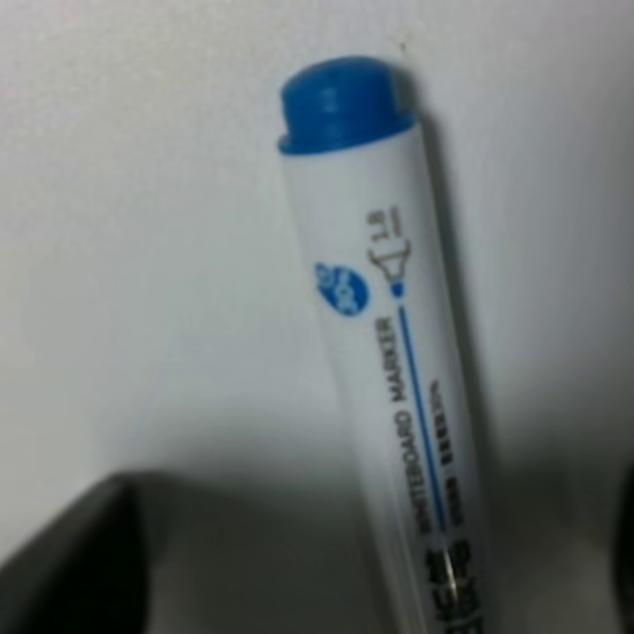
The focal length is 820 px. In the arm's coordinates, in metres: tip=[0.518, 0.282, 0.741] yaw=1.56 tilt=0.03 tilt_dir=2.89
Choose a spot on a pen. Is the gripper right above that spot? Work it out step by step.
Pen: pixel (403, 369)
Where the gripper would land: (371, 532)
Offset right in the image ≈ 0.003 m
Offset up in the image ≈ 0.035 m
Image right, in the arm's axes = (cos(yaw), sin(yaw)) = (cos(1.56), sin(1.56)) = (0.011, 1.000)
Image up, in the arm's axes = (-sin(yaw), cos(yaw)) = (-1.000, 0.011)
Move = offset right · image right + offset up · image up = 0.003 · (0.011, 1.000) + 0.035 · (-1.000, 0.011) = (-0.035, 0.003) m
New position = tip + move = (0.518, 0.282) + (-0.035, 0.003) = (0.483, 0.285) m
Length of the move = √((-0.035)² + 0.003²) = 0.035 m
Lined up (within 0.02 m)? 0.035 ≥ 0.02, so no
